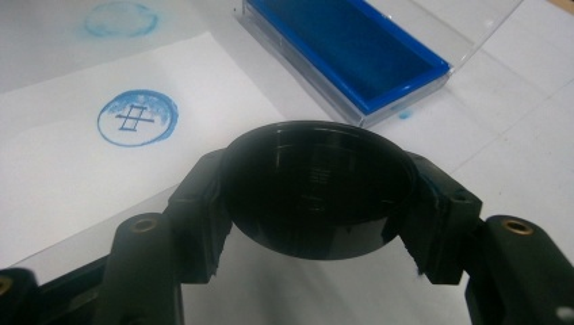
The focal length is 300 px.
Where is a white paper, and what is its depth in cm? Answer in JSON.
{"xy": [75, 179], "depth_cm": 14.1}
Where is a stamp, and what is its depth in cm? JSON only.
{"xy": [138, 117], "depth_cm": 16.5}
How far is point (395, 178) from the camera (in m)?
0.094
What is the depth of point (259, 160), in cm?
10.4
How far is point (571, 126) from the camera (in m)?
0.205
